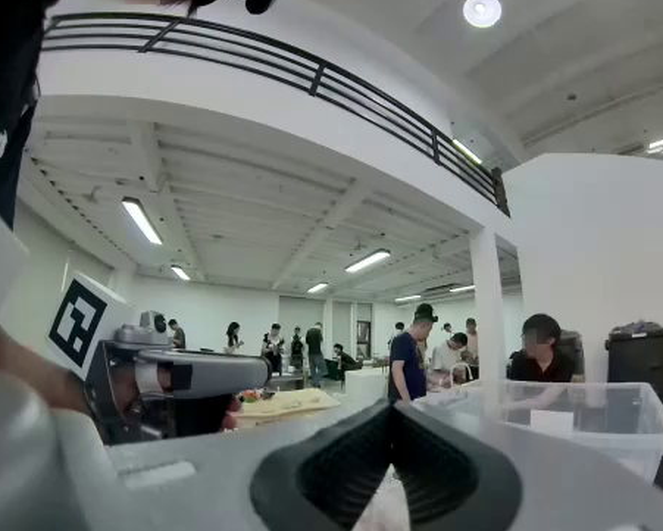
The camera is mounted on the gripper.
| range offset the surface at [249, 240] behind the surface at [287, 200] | 1.10 metres. |
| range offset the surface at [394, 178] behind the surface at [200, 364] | 1.58 metres. |
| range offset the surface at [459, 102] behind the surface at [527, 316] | 1.10 metres. |
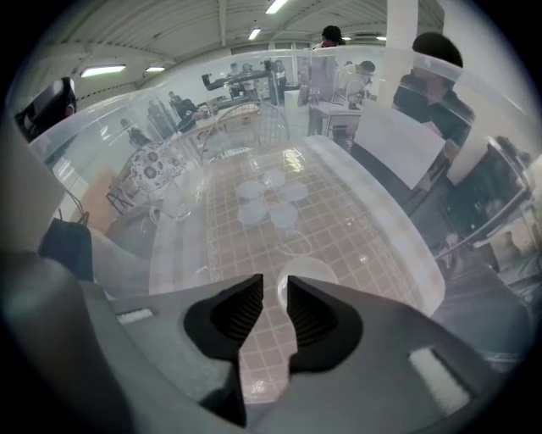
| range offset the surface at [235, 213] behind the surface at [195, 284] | 0.08 metres. |
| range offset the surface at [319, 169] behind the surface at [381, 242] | 0.13 metres. |
